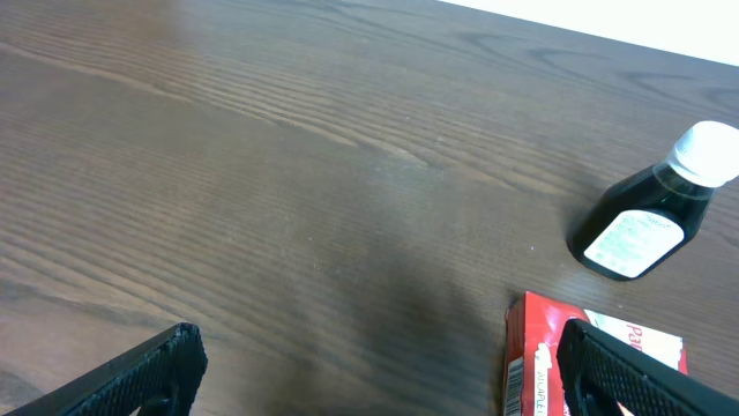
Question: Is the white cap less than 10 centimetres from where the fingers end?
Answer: no

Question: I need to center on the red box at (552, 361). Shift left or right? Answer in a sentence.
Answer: For the red box, it's right.

